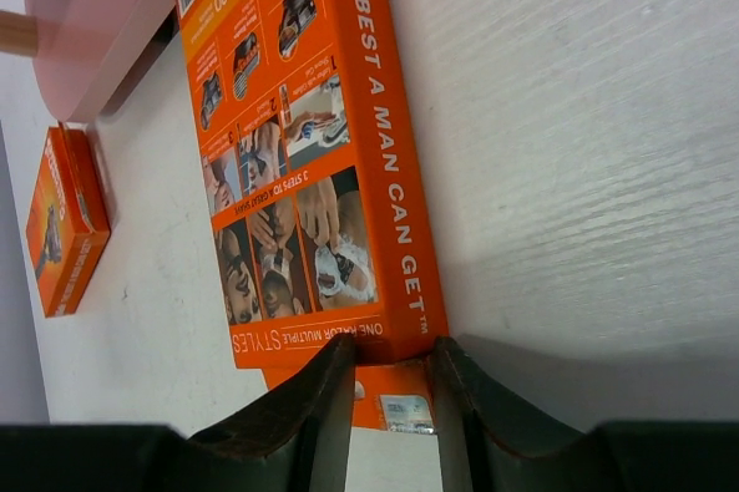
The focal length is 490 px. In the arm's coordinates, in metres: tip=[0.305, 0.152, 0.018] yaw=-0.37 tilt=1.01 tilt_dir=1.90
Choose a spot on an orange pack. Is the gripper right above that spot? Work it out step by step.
Orange pack: at (67, 232)
Spot straight below the gripper: (386, 339)
Error right in the picture ≈ -0.352 m
Error up in the picture ≈ 0.014 m
Picture right, in the arm's axes = (cos(yaw), sin(yaw)) = (cos(-0.37), sin(-0.37)) = (0.932, -0.362)
Picture up, in the arm's axes = (-sin(yaw), cos(yaw)) = (0.362, 0.932)
Move = error right · picture right + error up · picture up = -0.352 · (0.932, -0.362) + 0.014 · (0.362, 0.932) = (-0.323, 0.140) m
New position = tip + move = (0.305, 0.152) + (-0.323, 0.140) = (-0.018, 0.292) m
Distance to move = √((-0.323)² + 0.140²) = 0.352 m
Lined up (within 0.02 m)? 0.352 ≥ 0.02, so no
